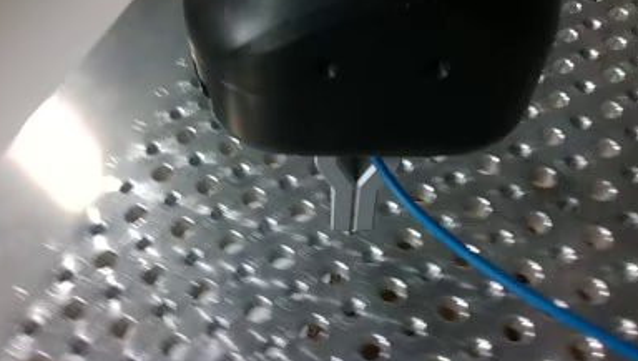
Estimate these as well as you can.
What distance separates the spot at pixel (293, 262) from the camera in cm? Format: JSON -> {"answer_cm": 17.7}
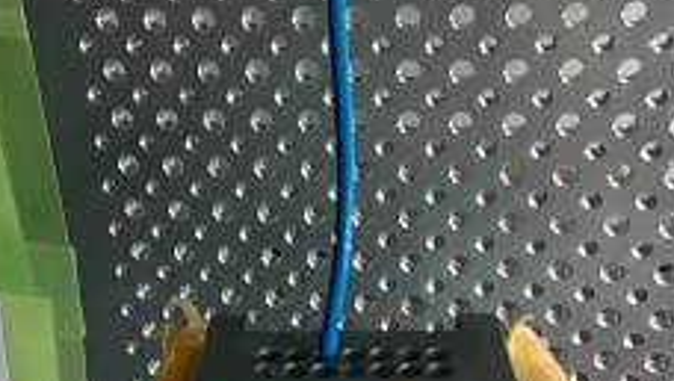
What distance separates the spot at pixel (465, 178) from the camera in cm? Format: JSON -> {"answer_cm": 35.1}
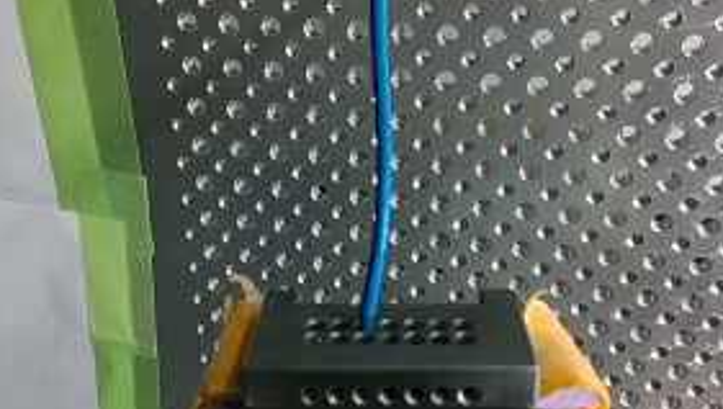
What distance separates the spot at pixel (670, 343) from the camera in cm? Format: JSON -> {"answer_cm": 37.4}
